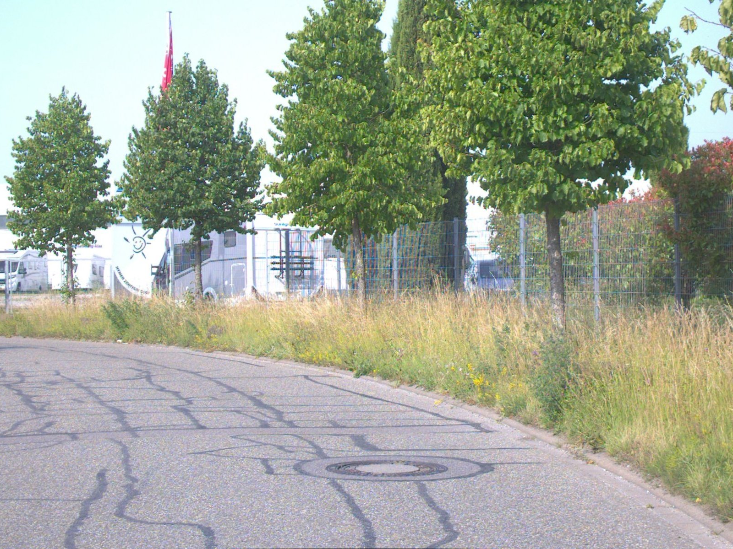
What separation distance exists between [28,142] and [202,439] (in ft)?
83.9

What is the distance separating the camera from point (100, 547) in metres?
8.12

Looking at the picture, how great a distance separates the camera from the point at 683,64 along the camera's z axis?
16.4 m

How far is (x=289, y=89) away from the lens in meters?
24.2

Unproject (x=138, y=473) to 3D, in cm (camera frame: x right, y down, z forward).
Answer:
(-157, 136, 1082)

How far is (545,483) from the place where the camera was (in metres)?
10.5

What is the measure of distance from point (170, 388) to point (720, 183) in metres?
7.01

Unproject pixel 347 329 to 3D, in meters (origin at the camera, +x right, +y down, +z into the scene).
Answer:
(-0.29, 0.81, 23.34)

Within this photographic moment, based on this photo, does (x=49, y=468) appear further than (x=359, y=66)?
No

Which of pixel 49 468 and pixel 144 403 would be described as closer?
pixel 49 468

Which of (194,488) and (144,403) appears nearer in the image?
(194,488)

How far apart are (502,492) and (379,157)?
44.5 feet

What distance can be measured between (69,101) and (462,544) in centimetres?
3069

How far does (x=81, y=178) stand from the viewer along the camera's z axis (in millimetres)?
36553

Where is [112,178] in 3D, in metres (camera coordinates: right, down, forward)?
(-6.06, -2.28, 37.36)

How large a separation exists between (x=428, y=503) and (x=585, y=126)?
258 inches

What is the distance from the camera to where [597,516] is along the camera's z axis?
9190 millimetres

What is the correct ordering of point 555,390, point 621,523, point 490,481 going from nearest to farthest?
point 621,523 → point 490,481 → point 555,390

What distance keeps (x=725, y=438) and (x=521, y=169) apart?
5717mm

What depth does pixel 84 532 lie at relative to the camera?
860 cm

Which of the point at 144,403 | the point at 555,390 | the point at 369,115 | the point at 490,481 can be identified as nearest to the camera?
the point at 490,481

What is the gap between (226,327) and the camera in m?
27.9

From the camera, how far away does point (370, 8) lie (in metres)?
23.8
